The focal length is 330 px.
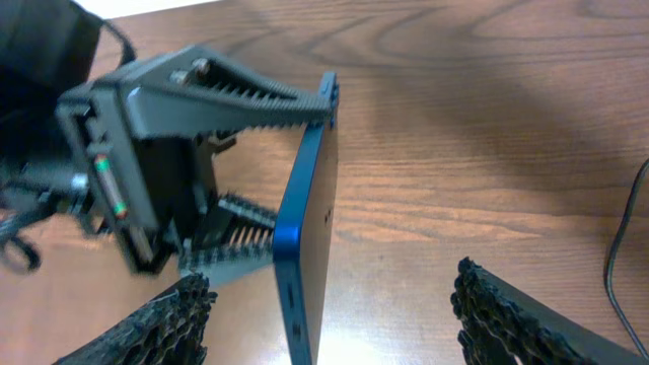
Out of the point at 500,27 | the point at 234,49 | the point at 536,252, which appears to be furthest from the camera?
the point at 234,49

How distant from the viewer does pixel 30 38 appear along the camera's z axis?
167mm

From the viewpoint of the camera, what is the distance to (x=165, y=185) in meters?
0.16

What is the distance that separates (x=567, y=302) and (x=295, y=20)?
1.486 feet

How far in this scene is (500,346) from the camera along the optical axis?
7.5cm

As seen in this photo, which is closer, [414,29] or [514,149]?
[514,149]

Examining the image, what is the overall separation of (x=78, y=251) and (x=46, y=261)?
0.162 ft

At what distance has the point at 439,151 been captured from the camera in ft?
1.22

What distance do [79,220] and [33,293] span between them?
15.23 inches

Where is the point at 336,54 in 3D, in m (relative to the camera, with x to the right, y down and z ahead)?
(0.019, -0.164, 0.424)

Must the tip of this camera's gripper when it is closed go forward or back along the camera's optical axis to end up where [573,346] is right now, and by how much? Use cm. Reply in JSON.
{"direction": "back", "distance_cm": 3.9}

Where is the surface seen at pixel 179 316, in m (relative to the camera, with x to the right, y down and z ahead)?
(-0.033, 0.032, 0.076)

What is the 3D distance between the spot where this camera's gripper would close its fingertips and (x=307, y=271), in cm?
1.2

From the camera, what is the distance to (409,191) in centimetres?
36.7

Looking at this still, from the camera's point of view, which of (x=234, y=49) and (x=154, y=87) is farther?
(x=234, y=49)

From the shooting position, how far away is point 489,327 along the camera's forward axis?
75 millimetres

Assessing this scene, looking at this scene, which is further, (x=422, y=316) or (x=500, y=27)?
(x=500, y=27)

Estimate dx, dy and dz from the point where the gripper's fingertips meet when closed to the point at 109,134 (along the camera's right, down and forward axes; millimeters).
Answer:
(-81, -53, 29)

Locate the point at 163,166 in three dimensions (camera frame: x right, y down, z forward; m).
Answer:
(-0.074, -0.007, 0.154)

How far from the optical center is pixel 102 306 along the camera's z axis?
1.315ft

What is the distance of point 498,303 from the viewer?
0.233 ft

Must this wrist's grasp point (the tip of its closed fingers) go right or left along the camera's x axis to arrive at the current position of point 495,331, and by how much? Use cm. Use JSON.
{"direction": "right", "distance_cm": 3.9}

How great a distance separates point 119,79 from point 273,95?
2.39 inches

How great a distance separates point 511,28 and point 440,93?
4.63 inches

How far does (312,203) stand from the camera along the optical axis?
4.31 inches

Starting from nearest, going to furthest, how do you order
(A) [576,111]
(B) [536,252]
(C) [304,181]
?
1. (C) [304,181]
2. (B) [536,252]
3. (A) [576,111]

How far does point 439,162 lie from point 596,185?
15.6 centimetres
